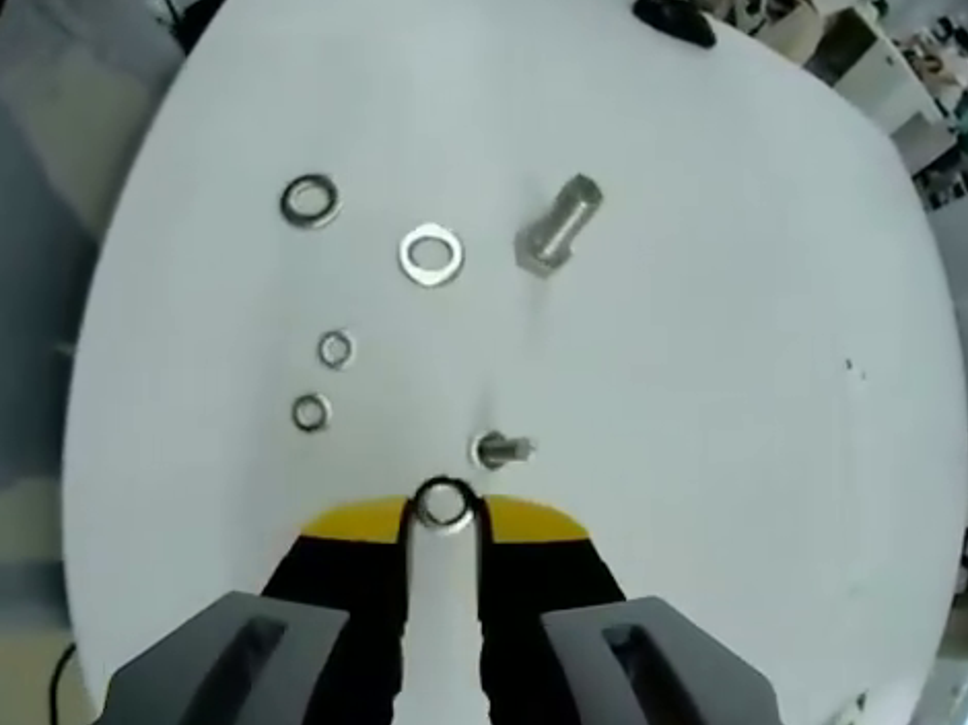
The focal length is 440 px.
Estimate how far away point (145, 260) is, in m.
0.216
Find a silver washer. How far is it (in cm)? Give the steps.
Location: (431, 233)
Edges: (408, 233), (452, 277)
Size in pixels = sqrt((452 - 408)^2 + (277 - 233)^2) = 62 px
Real size ≈ 3.4 cm
Distance from the camera = focal length * real size / size in pixels = 440 * 3.4 / 62 = 24.1 cm
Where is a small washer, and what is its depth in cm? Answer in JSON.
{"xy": [299, 213], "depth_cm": 23.3}
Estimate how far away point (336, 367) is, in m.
0.208
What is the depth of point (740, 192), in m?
0.286
